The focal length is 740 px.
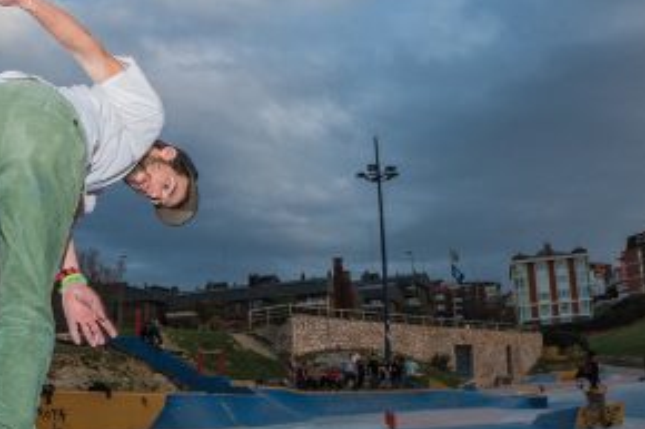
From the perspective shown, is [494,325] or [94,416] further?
[494,325]

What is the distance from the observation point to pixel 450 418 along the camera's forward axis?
16.0 m

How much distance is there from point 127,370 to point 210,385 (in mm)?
2891

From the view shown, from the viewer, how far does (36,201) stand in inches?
88.6

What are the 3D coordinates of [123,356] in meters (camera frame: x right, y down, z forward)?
(-6.25, 4.46, 22.99)

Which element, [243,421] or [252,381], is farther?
[252,381]

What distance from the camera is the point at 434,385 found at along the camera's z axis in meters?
36.6

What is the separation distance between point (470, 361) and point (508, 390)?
19.7 meters

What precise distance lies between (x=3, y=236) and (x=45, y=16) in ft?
2.65

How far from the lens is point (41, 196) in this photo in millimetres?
2260

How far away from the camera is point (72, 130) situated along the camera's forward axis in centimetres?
237

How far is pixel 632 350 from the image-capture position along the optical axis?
5765 cm

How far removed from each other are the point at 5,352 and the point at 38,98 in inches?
31.9

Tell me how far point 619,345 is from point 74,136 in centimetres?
6594

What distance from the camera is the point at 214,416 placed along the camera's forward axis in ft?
58.7

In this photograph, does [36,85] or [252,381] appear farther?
[252,381]

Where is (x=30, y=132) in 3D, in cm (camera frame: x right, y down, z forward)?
(-91, -26, 228)

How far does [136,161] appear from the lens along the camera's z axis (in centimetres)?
271

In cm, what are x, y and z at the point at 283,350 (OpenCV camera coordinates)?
(-205, 700, 3817)

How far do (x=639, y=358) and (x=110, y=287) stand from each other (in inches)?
1417

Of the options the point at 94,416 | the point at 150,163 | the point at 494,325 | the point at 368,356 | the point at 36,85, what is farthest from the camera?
the point at 494,325

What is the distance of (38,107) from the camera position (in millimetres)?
2339

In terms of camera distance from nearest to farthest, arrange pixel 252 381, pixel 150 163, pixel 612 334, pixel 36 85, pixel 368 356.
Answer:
1. pixel 36 85
2. pixel 150 163
3. pixel 252 381
4. pixel 368 356
5. pixel 612 334
